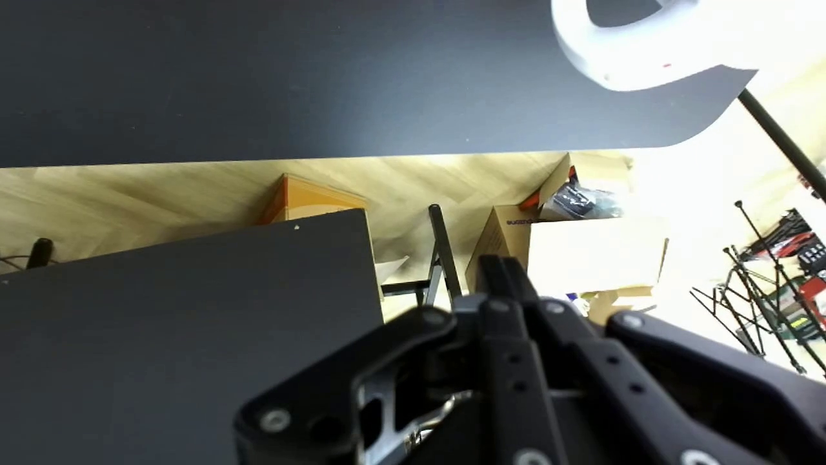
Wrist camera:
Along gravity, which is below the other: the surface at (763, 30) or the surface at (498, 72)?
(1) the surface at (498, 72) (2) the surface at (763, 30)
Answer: 1
